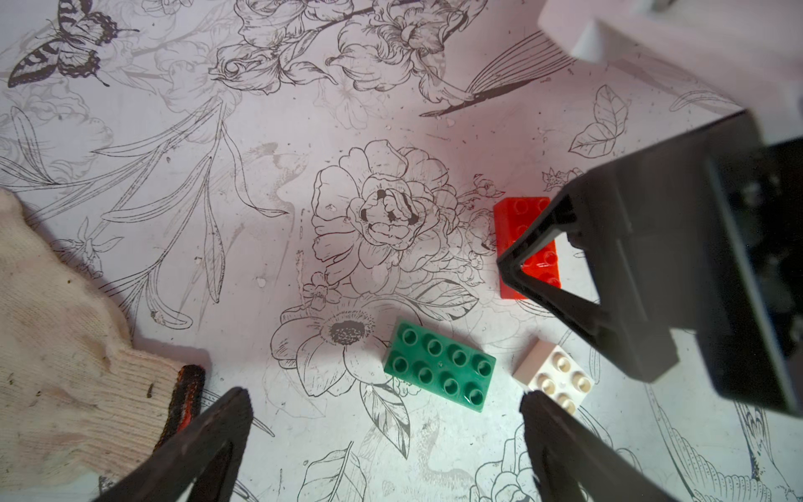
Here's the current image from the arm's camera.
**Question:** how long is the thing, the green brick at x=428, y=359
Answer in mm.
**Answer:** 64 millimeters

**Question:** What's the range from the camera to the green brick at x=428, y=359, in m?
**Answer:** 0.172 meters

